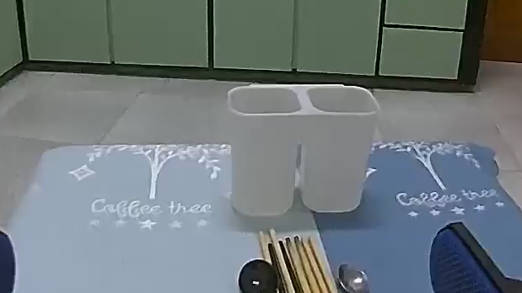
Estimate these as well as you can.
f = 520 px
Work out which of the black spoon at (256,280) and the white two-compartment utensil holder is closer to the camera.
Answer:
the black spoon
The white two-compartment utensil holder: how wide?
Answer:
around 5.5 inches
Tell me the distance between the camera and the metal spoon at (355,285).
Answer:
around 16.5 inches
Give the 3D distance separating the black spoon at (256,280) and the metal spoon at (355,285).
Answer:
around 3.4 inches
